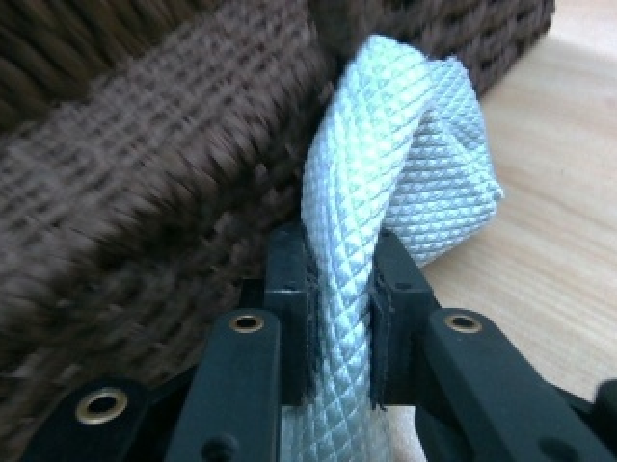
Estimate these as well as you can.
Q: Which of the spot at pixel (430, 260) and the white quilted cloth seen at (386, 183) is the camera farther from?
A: the spot at pixel (430, 260)
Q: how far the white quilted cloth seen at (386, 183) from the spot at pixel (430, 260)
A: ~0.043 metres
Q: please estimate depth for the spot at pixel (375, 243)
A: ~0.088 metres
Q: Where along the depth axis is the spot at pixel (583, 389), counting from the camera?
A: ~0.111 metres
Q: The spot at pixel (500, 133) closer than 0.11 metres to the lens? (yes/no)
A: no
